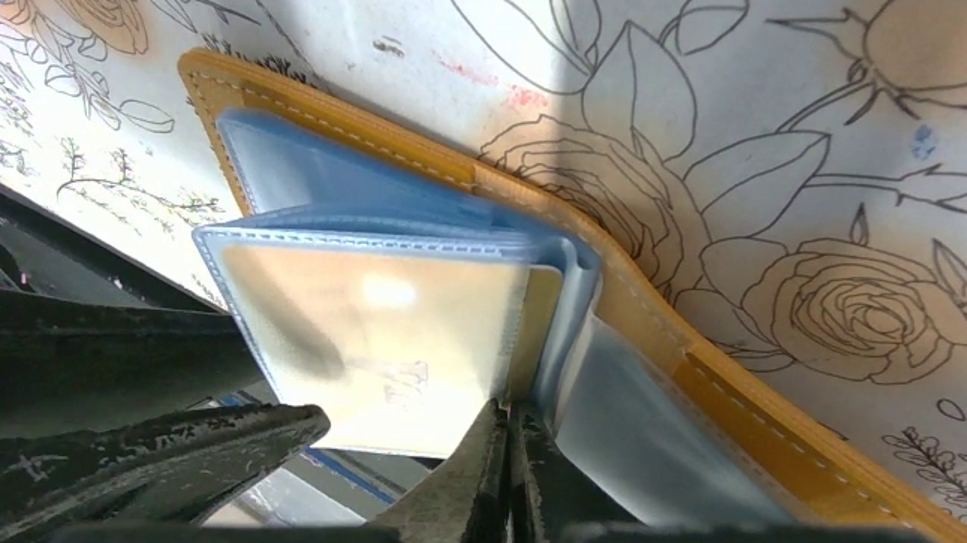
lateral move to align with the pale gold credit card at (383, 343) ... left 24 mm
